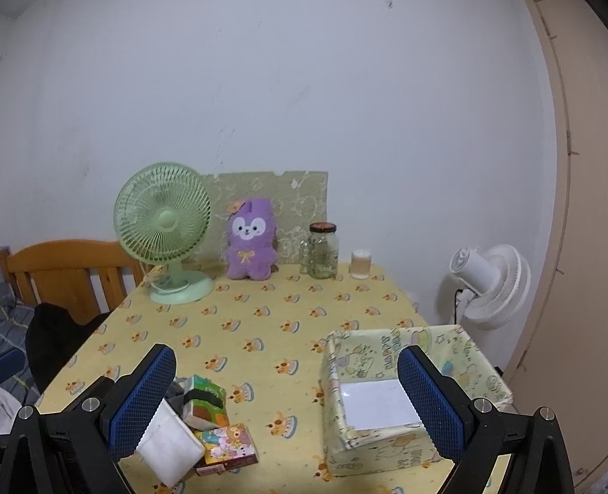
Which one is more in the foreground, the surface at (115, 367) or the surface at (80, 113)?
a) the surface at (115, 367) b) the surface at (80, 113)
a) the surface at (115, 367)

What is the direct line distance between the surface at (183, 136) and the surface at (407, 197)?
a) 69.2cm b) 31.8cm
a) 69.2cm

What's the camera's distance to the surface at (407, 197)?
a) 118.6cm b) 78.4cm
b) 78.4cm

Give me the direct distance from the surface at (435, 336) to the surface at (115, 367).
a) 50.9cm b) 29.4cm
a) 50.9cm

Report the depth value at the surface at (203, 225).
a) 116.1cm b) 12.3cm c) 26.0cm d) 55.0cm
d) 55.0cm

